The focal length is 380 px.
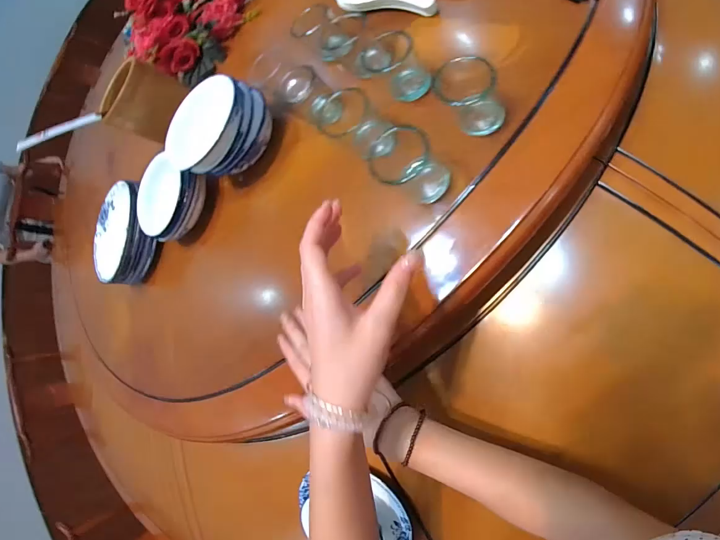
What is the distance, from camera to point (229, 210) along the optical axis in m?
0.476

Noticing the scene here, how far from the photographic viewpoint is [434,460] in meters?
0.280

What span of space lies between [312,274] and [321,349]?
4.6 cm

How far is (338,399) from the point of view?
0.732 ft

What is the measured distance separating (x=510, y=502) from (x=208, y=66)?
747mm

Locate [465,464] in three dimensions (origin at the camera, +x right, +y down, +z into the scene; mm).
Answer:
(78, 156, 267)

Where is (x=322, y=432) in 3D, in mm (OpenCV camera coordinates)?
(-29, 102, 228)

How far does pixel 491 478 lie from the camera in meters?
0.253

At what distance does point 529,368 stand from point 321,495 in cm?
23.6

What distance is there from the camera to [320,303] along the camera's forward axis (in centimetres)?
23.1

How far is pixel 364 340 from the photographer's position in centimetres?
22.4

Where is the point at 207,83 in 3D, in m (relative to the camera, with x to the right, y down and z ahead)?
(-0.193, -0.214, 0.381)

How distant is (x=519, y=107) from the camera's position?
1.010 ft

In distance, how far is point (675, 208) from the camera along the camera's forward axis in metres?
0.276

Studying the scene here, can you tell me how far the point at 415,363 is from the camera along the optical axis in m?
0.379

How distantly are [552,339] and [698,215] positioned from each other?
0.673ft
